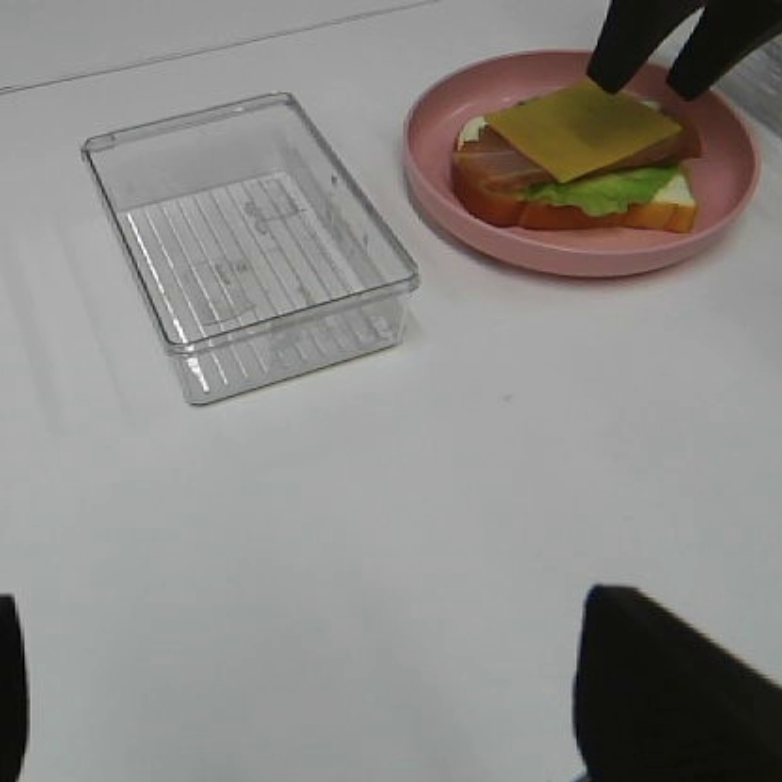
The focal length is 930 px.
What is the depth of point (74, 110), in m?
0.66
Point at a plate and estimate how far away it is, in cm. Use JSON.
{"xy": [496, 83], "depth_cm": 63.2}
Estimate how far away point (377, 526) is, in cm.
42.4
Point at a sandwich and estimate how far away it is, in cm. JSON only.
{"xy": [575, 159], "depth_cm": 53.9}
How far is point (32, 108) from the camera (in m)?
0.66
